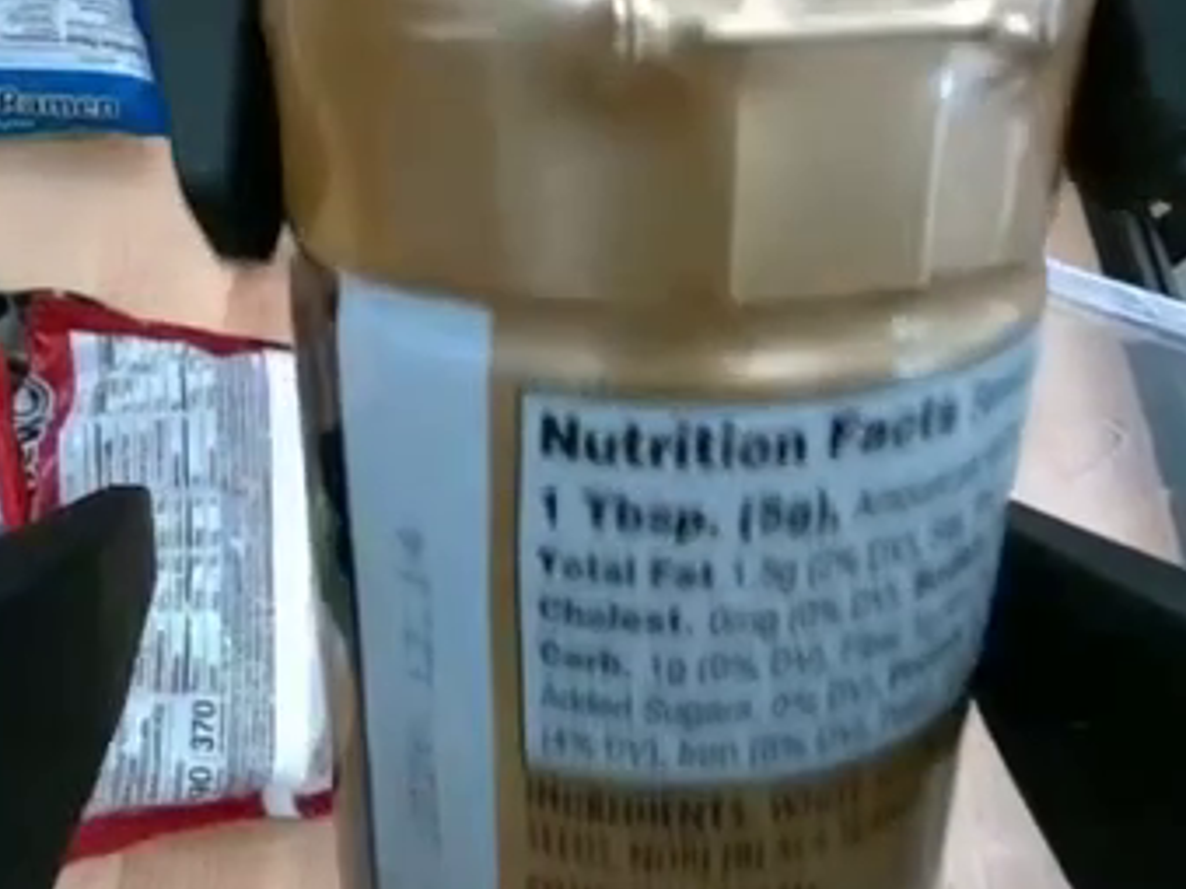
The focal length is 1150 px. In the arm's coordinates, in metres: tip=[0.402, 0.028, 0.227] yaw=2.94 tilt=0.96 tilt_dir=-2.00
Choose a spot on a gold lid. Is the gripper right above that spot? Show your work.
Gold lid: pixel (687, 22)
Spot straight below the gripper: (556, 536)
Gap right in the image ≈ -0.017 m (as if seen from straight overhead; perspective puts the point's pixel right of the landing spot)
Gap up in the image ≈ 0.003 m
Image right, in the arm's axes = (cos(yaw), sin(yaw)) = (cos(2.94), sin(2.94)) = (-0.980, 0.200)
Image up, in the arm's axes = (-sin(yaw), cos(yaw)) = (-0.200, -0.980)
Move = gap right * image right + gap up * image up = -0.017 * (-0.980, 0.200) + 0.003 * (-0.200, -0.980) = (0.016, -0.006) m
New position = tip + move = (0.402, 0.028) + (0.016, -0.006) = (0.418, 0.022) m
Distance to move = sqrt(0.016^2 + (-0.006)^2) = 0.017 m
Lined up (within 0.02 m)? 0.017 < 0.02, so yes
